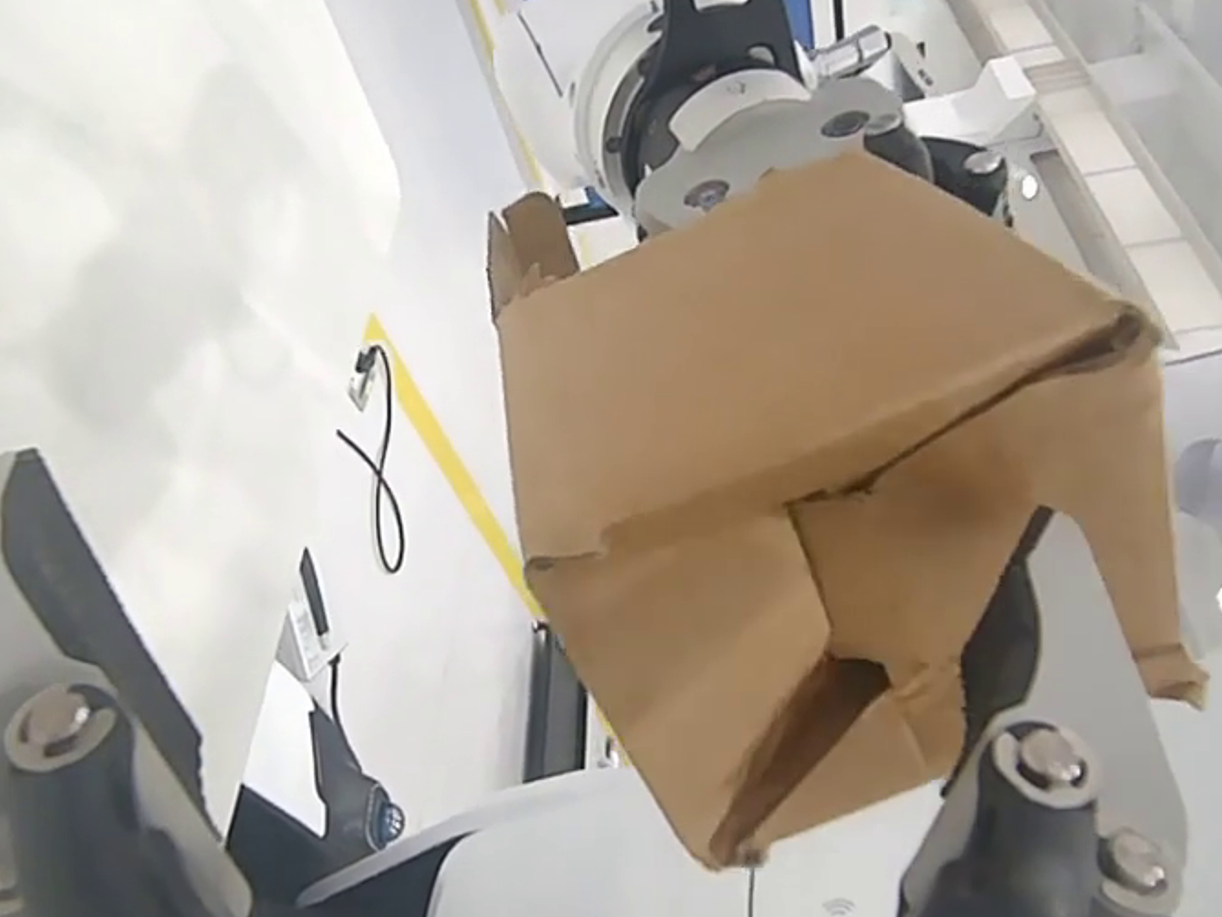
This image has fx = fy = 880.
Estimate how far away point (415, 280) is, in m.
2.148
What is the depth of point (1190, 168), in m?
4.773
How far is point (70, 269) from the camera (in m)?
0.311
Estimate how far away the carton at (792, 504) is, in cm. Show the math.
Actual size ≈ 8.2 cm
Edge pixels: (537, 597), (1161, 372)
Size in pixels = √((1161 − 537)² + (597 − 372)²) = 663 px
Distance = focal length × actual size / size in pixels = 880 × 8.2 / 663 = 10.9 cm
